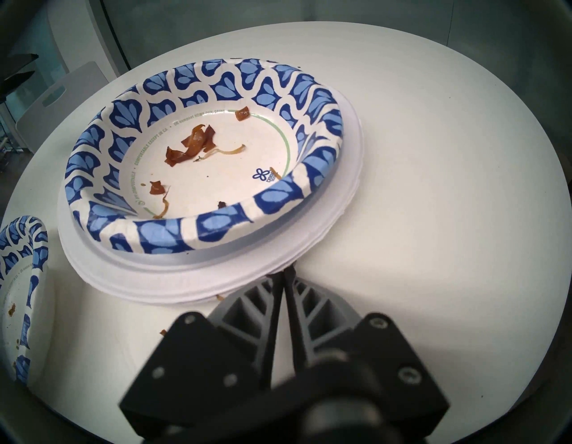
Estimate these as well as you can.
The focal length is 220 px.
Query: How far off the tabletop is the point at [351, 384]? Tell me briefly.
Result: Its height is 2.5 in.
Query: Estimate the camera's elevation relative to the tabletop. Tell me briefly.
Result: The camera is at 5.0 in.
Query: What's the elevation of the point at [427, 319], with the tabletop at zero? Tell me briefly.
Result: Its height is 0.0 in.
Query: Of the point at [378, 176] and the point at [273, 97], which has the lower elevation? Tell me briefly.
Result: The point at [378, 176] is lower.
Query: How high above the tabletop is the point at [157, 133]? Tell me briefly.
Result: Its height is 0.9 in.
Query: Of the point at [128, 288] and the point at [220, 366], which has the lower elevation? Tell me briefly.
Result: The point at [128, 288] is lower.
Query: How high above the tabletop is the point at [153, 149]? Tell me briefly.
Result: It's 0.8 in up.
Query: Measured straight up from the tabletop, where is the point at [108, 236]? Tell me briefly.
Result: Its height is 2.3 in.
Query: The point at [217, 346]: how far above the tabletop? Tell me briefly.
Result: It's 2.2 in up.
